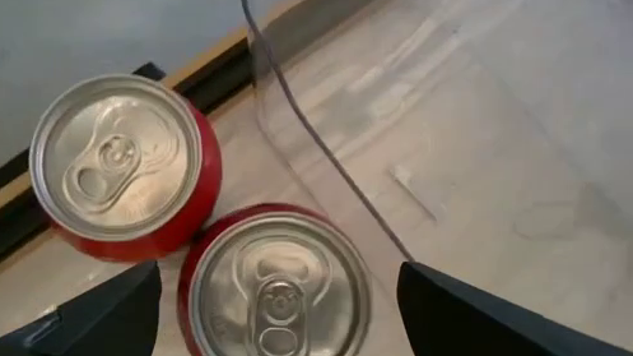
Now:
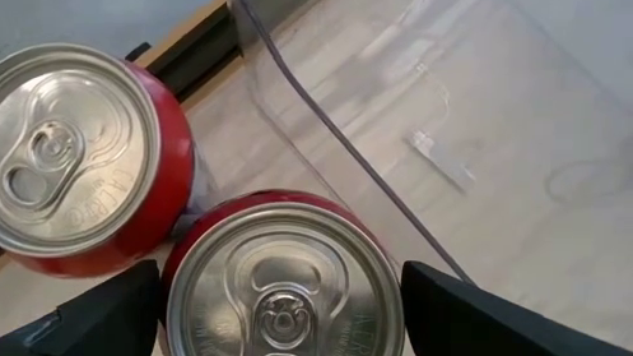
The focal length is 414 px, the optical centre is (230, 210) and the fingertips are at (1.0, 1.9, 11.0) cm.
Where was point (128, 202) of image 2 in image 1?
[171, 203]
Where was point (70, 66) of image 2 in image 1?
[133, 94]
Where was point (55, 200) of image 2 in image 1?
[113, 197]
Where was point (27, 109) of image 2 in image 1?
[96, 123]
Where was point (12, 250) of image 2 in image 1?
[75, 233]
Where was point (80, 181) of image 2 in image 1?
[135, 184]
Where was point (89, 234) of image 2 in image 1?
[138, 225]
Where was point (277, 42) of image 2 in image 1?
[285, 77]
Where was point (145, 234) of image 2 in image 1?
[180, 230]
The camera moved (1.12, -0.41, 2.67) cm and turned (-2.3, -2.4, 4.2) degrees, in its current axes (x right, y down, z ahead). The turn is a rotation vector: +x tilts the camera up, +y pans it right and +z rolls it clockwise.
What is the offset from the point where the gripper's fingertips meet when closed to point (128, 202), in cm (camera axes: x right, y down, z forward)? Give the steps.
Match in image 1: (171, 203)
Lens distortion: small
Corrected for the turn = (171, 203) rotated by (2.3, 2.4, -4.2) degrees = (188, 190)
Shift in x = 188 − 128 = 60 px
Pixels from centre = 188 − 230 = -42 px
Depth = (focal length × move right − pixels from centre × move ahead) / shift = (414 × 1.12 − (-42) × 2.67) / 60 = (463.68 − (-112.14)) / 60 = 575.82 / 60 = 9.6 cm
Right of the camera = (x − centre x) × depth / focal length = (128 − 230) × 9.6 / 414 = -2.4 cm
Down from the camera = (y − centre y) × depth / focal length = (202 − 210) × 9.6 / 414 = -0.2 cm
Offset = (right, down, depth) − fingertips = (-2.4, -0.2, 9.6) − (1.0, 1.9, 11.0) = (-3.4, -2.1, -1.4) cm
Between the fingers? no
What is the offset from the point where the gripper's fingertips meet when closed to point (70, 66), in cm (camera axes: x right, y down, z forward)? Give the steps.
Match in image 1: (133, 94)
Lens distortion: small
Corrected for the turn = (133, 94) rotated by (2.3, 2.4, -4.2) degrees = (141, 84)
Shift in x = 141 − 70 = 71 px
Pixels from centre = 141 − 230 = -89 px
Depth = (focal length × move right − pixels from centre × move ahead) / shift = (414 × 1.12 − (-89) × 2.67) / 71 = (463.68 − (-237.63)) / 71 = 701.31 / 71 = 9.9 cm
Right of the camera = (x − centre x) × depth / focal length = (70 − 230) × 9.9 / 414 = -3.8 cm
Down from the camera = (y − centre y) × depth / focal length = (66 − 210) × 9.9 / 414 = -3.4 cm
Offset = (right, down, depth) − fingertips = (-3.8, -3.4, 9.9) − (1.0, 1.9, 11.0) = (-4.8, -5.3, -1.1) cm
Between the fingers? no
